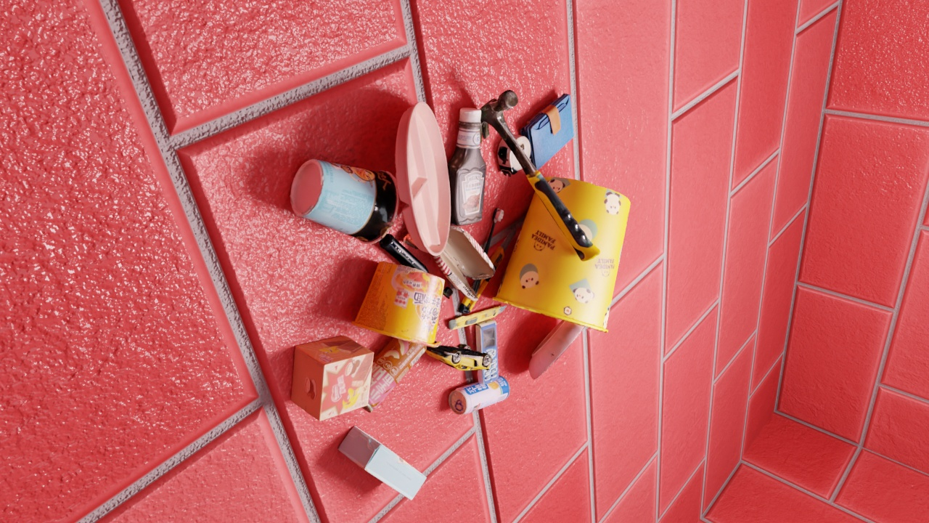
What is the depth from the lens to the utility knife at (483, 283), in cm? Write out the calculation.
Edges: (509, 225), (463, 314)
True span parallel to the image plane ≈ 19.3 cm
Span in pixels = √((509 - 463)² + (314 - 225)²) = 100 px
Focal length ≈ 670 px
Distance = focal length · true span / span in pixels = 670 · 19.3 / 100 = 129.3 cm
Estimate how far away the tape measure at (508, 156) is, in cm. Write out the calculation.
Edges: (517, 137), (517, 172)
True span parallel to the image plane ≈ 6.4 cm
Span in pixels = 172 - 137 = 35 px
Distance = focal length · true span / span in pixels = 670 · 6.4 / 35 = 122.5 cm
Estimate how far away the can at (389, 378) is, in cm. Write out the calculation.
Edges: (421, 344), (365, 408)
True span parallel to the image plane ≈ 14.4 cm
Span in pixels = √((421 - 365)² + (408 - 344)²) = 85 px
Distance = focal length · true span / span in pixels = 670 · 14.4 / 85 = 113.5 cm
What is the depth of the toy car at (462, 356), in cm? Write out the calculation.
Edges: (428, 346), (488, 369)
True span parallel to the image plane ≈ 12.0 cm
Span in pixels = √((488 - 428)² + (369 - 346)²) = 64 px
Distance = focal length · true span / span in pixels = 670 · 12.0 / 64 = 125.6 cm
